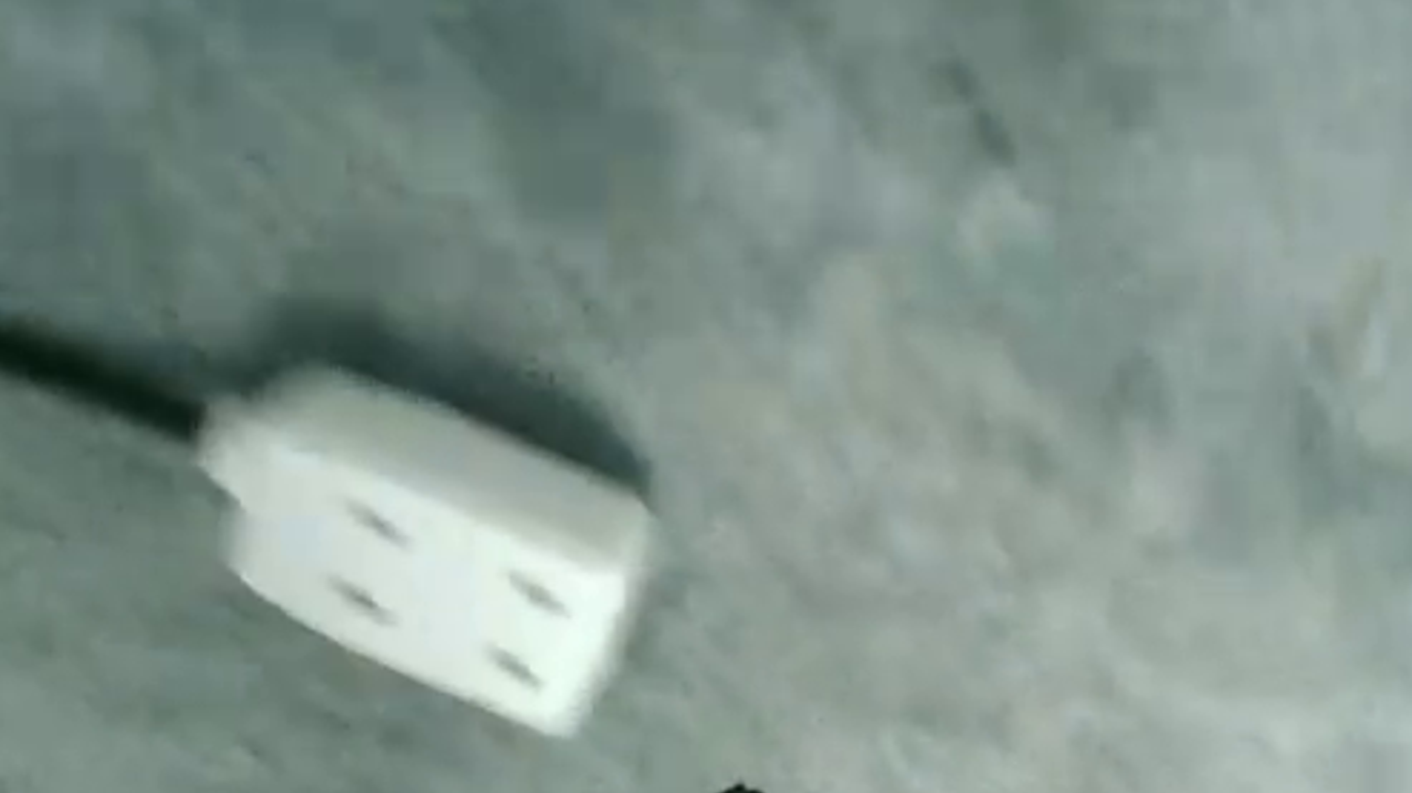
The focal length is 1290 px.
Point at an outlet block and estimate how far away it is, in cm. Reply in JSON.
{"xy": [431, 548], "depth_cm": 16.4}
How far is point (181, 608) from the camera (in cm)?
19.0
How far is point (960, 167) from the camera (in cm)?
15.8
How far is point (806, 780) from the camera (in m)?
0.202
